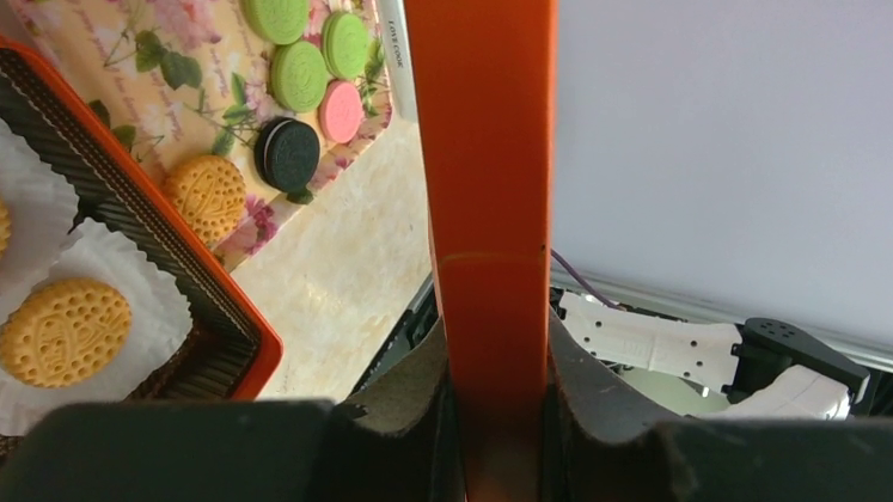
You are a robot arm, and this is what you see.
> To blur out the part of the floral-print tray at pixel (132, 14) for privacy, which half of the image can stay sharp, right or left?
right
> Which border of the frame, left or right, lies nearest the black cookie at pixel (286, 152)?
left
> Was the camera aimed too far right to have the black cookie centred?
yes
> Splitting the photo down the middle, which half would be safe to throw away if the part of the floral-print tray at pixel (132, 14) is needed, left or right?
right
